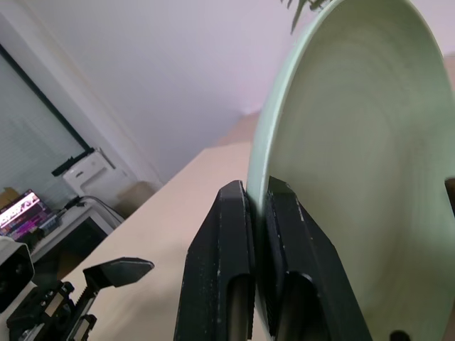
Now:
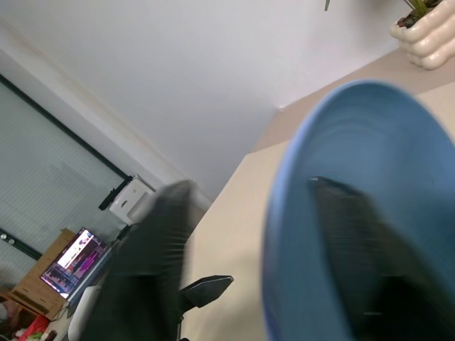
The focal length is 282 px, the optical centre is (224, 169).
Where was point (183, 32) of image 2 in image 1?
[170, 19]
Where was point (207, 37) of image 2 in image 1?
[192, 30]
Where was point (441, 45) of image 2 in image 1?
hidden
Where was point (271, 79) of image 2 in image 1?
[243, 85]
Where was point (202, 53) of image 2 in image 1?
[185, 44]
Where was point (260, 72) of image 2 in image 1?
[235, 75]
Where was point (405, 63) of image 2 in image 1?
hidden
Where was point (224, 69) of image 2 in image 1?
[202, 65]
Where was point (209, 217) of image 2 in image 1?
[156, 200]
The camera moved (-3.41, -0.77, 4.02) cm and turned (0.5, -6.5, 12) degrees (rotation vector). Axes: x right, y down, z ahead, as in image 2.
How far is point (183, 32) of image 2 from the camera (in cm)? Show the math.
In image 1: (170, 19)
Lens distortion: small
With the camera's turn undone = (170, 19) rotated by (-0.5, 6.5, -12) degrees = (174, 36)
Disparity in x = 174 - 183 = -9 px, too small to triangulate
Estimated depth ≈ 83.6 cm
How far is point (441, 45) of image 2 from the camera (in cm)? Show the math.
In image 1: hidden, so can't triangulate
Estimated depth ≈ 42.5 cm
